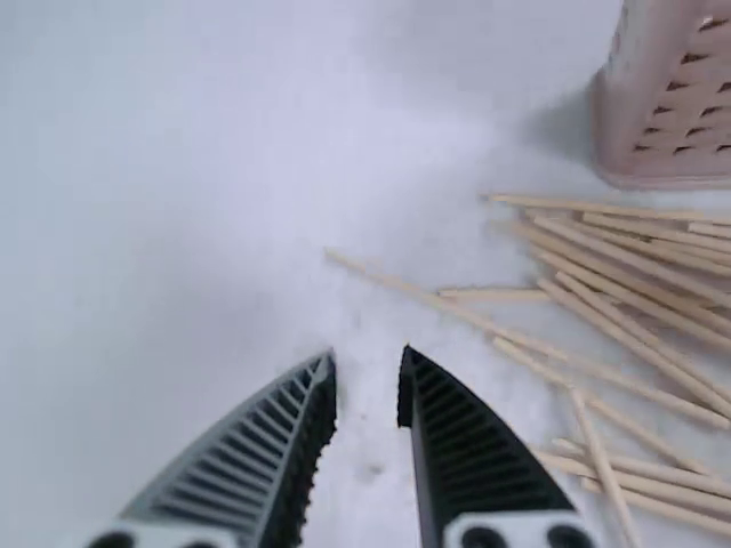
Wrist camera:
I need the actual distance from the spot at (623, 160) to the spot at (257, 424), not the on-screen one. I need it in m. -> 0.191
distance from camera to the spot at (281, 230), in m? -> 0.265
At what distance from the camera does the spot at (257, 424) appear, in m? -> 0.108
